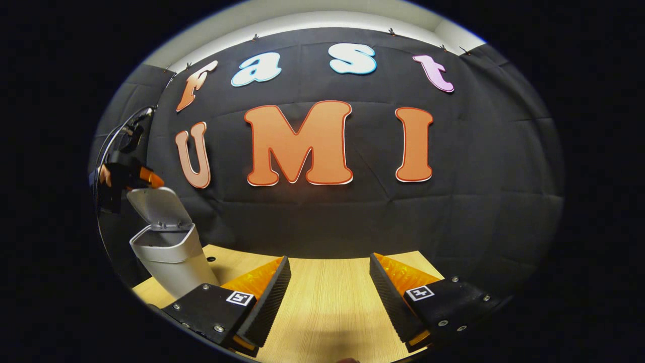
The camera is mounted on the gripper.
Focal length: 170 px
lens-to-point at [417, 79] distance:
41 cm
line length the point at [292, 236] to the point at [344, 221]:
22 cm
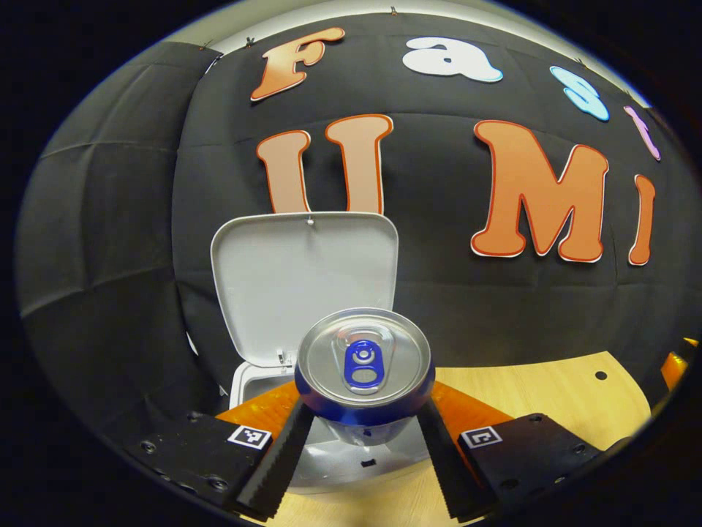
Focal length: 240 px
lens-to-point at [259, 141] distance:
50 cm
line length the point at [271, 182] to the point at [390, 108]:
34 cm
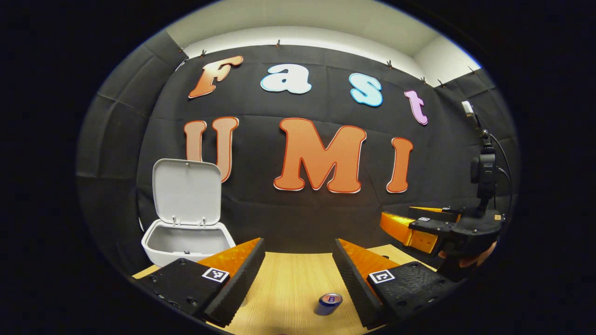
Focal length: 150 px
lens-to-point at [280, 63] distance:
64 cm
line length the point at [280, 63] to the point at [388, 239]:
131 cm
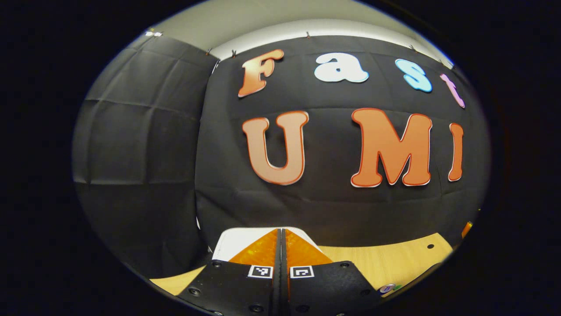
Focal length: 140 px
lens-to-point at [175, 194] distance:
56 cm
line length the point at [206, 134] to the point at [383, 238]:
115 cm
